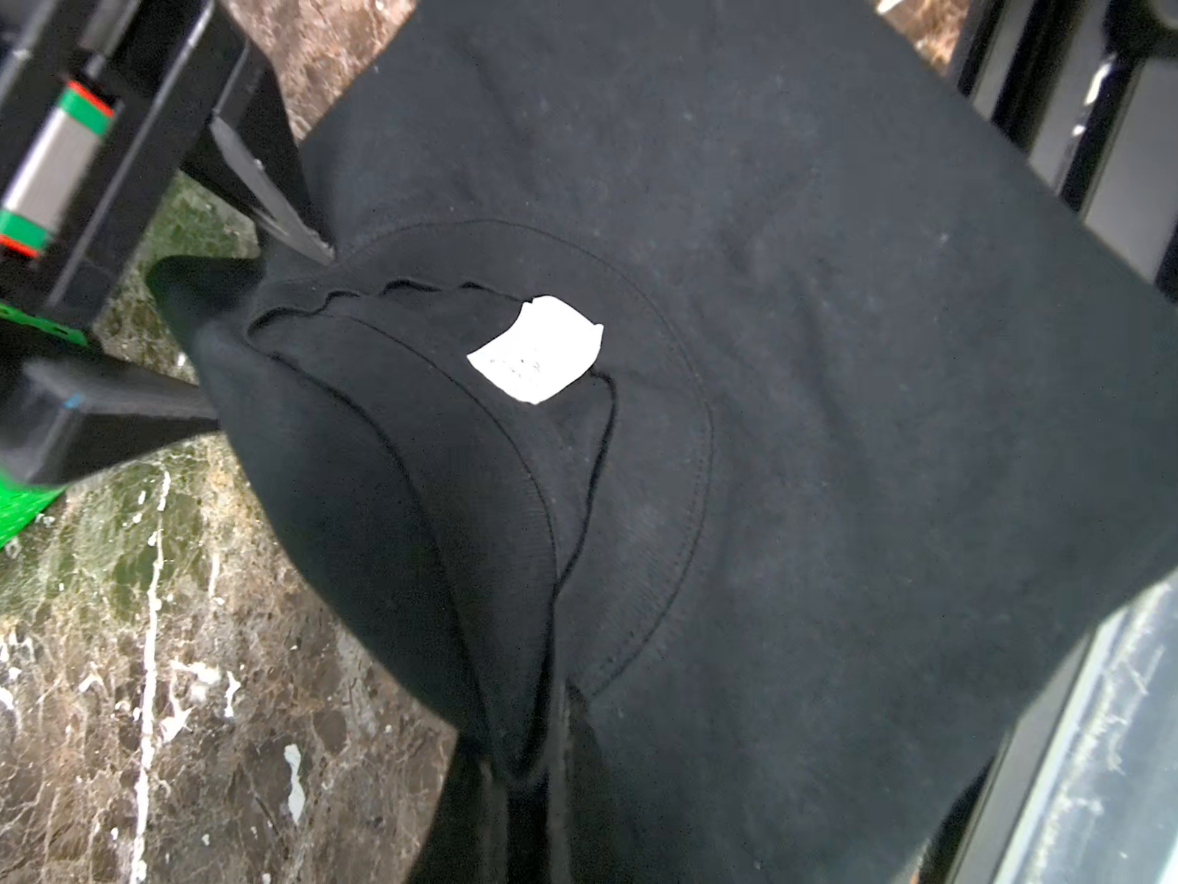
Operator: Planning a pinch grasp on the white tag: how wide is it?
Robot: 3.4 cm
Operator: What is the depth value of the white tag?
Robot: 15.8 cm
